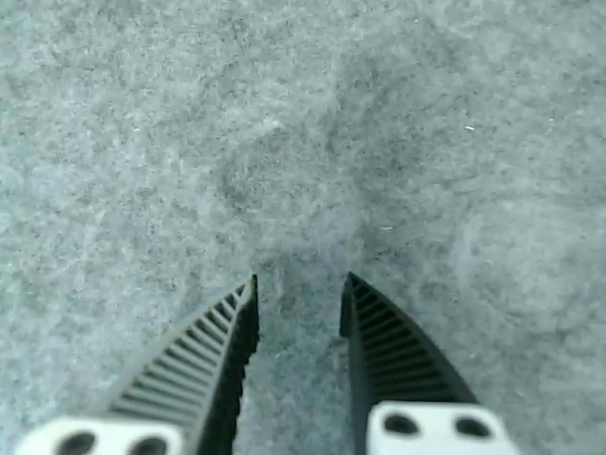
Q1. What depth does the camera see the spot at (321, 151) at? Roughly is fine.
A1. Approximately 0.16 metres

Q2. Check whether the distance from the camera to the spot at (151, 159) is below 0.08 metres.
A2. No

Q3. please estimate depth for the spot at (121, 144)
Roughly is fine.
A3. Approximately 0.17 metres

Q4. What's the distance between the spot at (121, 144) and the spot at (523, 128)? Roughly is fine.
A4. Approximately 0.15 metres

Q5. Roughly how far is the spot at (319, 318) from the spot at (128, 287) in the actual scene? Roughly is fine.
A5. Approximately 0.07 metres

Q6. What is the depth value of the spot at (319, 318)? Roughly is fine.
A6. Approximately 0.15 metres

